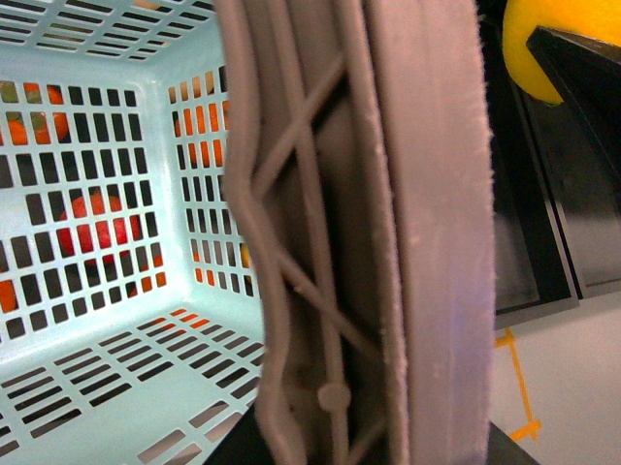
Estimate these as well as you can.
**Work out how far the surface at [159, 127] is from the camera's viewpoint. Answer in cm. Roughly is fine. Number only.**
30

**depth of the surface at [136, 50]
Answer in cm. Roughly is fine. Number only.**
26

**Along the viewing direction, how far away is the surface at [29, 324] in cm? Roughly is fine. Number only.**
26

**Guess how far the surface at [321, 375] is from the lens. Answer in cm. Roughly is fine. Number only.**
8

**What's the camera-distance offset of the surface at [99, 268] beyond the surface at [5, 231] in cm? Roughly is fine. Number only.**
4

